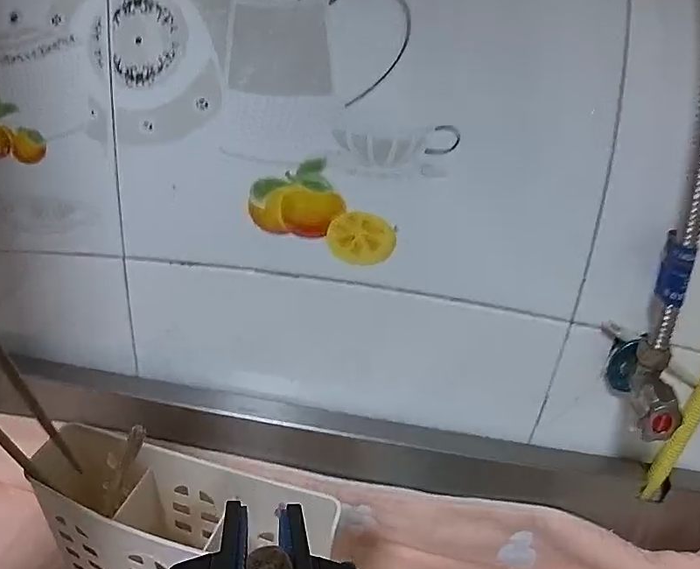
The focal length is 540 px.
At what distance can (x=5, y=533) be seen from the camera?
1.202 ft

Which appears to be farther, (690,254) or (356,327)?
(356,327)

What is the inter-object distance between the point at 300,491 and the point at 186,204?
20.7 cm

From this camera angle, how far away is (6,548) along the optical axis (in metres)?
0.352

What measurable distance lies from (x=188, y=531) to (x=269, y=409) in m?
0.116

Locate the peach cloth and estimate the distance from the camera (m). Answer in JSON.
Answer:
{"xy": [475, 552], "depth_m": 0.405}

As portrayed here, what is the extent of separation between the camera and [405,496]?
0.397 m

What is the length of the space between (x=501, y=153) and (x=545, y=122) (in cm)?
3.6

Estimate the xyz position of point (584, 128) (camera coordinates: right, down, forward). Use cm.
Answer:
(14.8, -10.2, 30.7)

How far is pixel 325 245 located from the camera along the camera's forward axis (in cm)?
36.2

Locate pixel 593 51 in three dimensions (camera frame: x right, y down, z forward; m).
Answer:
(0.153, -0.147, 0.286)

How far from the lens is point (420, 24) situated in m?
0.296

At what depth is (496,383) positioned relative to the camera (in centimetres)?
38.7

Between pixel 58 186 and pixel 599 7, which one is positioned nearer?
pixel 599 7

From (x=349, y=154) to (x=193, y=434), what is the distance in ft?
0.824

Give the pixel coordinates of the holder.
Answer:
(168, 531)

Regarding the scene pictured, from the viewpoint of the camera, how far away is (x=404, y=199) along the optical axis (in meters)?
0.342

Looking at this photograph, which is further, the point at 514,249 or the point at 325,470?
the point at 325,470

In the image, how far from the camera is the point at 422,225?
34.8 cm

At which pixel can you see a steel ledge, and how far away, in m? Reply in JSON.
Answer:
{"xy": [432, 445], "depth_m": 0.393}
